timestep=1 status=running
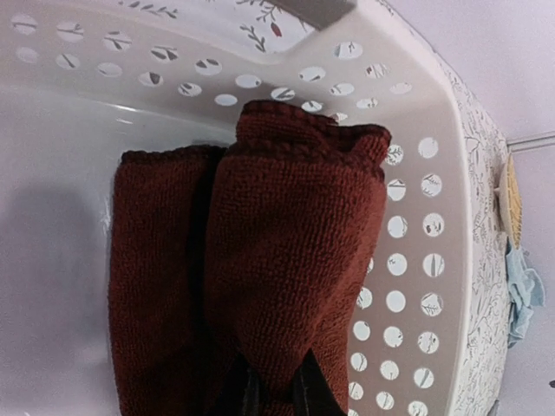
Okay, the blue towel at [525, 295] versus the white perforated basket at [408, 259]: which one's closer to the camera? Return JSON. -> {"answer": "white perforated basket"}
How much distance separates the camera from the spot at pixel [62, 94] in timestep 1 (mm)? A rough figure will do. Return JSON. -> {"answer_mm": 87}
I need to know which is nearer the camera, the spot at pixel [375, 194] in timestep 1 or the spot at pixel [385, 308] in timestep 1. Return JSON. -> {"answer": "spot at pixel [375, 194] in timestep 1"}
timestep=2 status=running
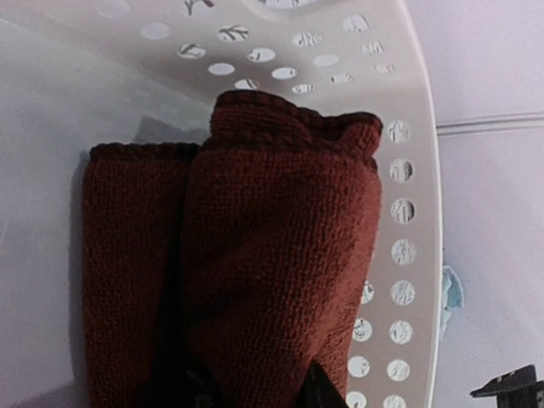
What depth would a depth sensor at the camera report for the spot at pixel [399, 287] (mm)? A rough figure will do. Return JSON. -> {"answer_mm": 114}
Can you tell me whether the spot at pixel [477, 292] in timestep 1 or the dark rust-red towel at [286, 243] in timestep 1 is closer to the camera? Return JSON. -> {"answer": "dark rust-red towel at [286, 243] in timestep 1"}
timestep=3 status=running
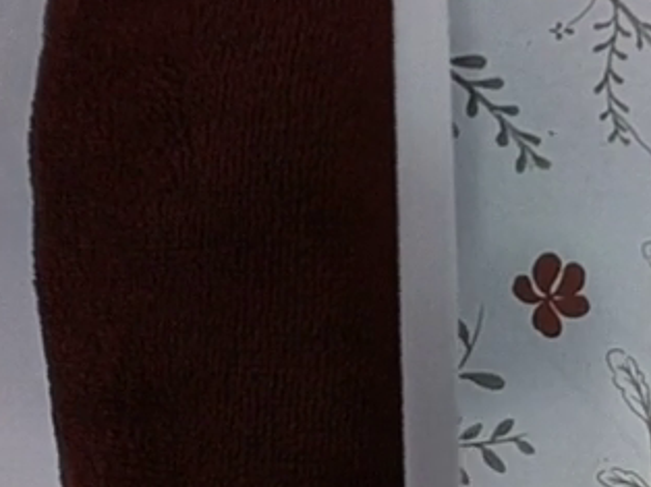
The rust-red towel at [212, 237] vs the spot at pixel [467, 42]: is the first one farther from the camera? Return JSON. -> {"answer": false}
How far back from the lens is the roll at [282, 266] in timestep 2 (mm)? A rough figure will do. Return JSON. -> {"answer_mm": 73}
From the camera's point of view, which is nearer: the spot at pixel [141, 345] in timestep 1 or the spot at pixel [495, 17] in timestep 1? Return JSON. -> {"answer": "spot at pixel [141, 345] in timestep 1"}
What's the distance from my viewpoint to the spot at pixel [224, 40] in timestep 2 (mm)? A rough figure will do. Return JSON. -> {"answer_mm": 94}
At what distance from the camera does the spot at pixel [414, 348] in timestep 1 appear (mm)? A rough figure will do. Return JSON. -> {"answer_mm": 96}
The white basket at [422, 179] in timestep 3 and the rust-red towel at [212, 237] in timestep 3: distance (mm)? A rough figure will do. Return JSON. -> {"answer_mm": 42}
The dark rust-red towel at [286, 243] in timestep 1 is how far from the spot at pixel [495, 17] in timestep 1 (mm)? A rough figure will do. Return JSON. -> {"answer_mm": 385}
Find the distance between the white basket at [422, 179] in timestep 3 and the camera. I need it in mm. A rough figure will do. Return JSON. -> {"answer_mm": 74}
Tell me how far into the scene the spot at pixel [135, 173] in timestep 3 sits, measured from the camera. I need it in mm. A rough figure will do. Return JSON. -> {"answer_mm": 108}
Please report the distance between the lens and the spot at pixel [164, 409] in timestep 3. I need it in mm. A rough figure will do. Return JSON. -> {"answer_mm": 107}
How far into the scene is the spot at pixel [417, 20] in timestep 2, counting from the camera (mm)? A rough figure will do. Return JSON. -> {"answer_mm": 379}
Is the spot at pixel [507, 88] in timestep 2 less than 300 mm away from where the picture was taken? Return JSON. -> {"answer": false}
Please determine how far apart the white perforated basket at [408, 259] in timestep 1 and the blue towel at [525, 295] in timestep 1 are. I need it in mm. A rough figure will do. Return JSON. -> {"answer_mm": 675}
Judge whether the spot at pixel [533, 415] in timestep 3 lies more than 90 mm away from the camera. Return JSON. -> {"answer": true}
